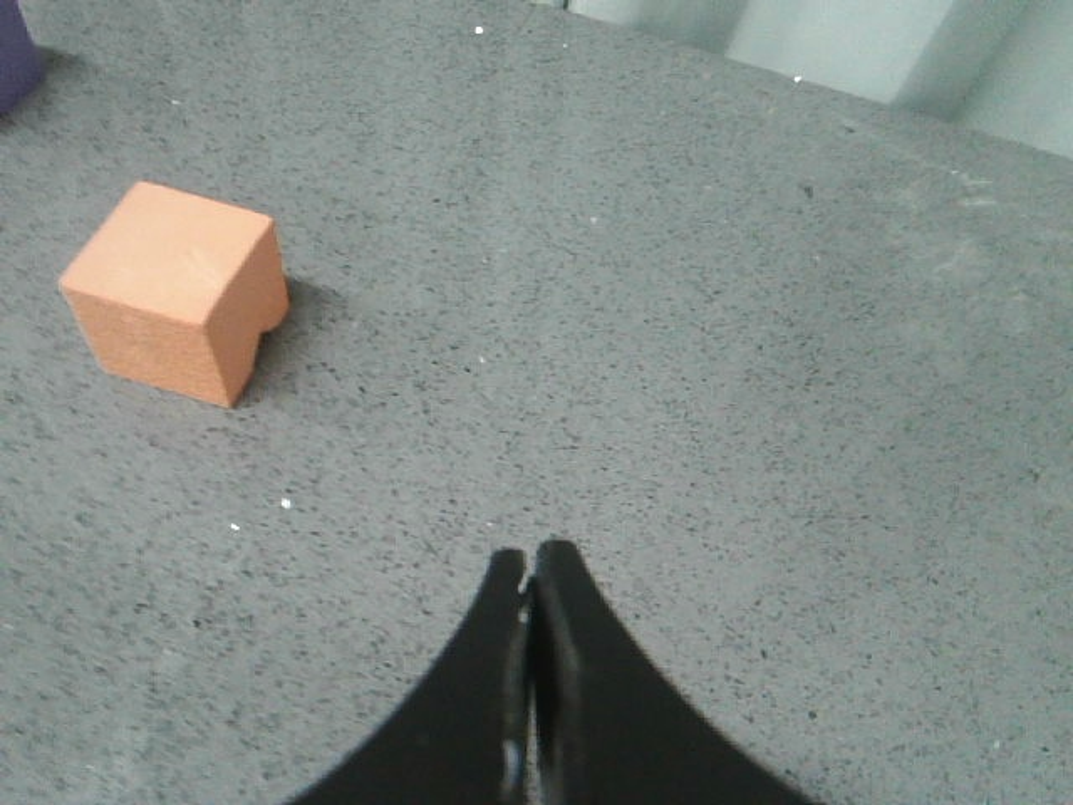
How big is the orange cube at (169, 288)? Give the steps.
Physical size ≈ 8.8 cm
Opposite edges: (75, 261), (281, 321)
Apparent size = √((281 − 75)² + (321 − 261)²) = 215 px
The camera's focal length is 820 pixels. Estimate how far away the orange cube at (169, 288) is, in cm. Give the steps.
Distance from the camera = focal length × physical size ÷ apparent size = 820 × 8.8 ÷ 215 = 33.6 cm
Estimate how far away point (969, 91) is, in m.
0.570
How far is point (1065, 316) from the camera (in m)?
0.470
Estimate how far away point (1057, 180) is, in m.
0.542
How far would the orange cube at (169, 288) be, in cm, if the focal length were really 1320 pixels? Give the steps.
Distance from the camera = focal length × physical size ÷ apparent size = 1320 × 8.8 ÷ 215 = 54.0 cm
